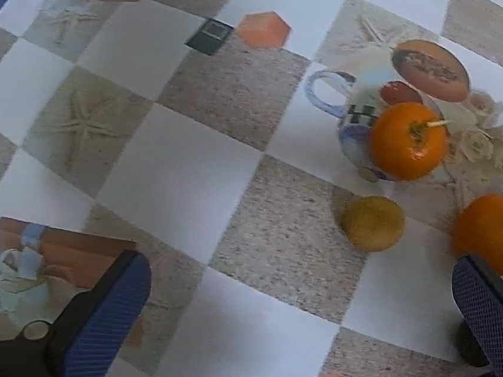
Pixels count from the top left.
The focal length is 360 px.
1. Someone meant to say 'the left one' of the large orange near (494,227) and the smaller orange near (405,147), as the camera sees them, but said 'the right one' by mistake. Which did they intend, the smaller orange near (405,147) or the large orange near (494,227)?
the smaller orange
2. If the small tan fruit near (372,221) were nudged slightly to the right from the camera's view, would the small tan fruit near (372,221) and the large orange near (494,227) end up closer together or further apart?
closer together
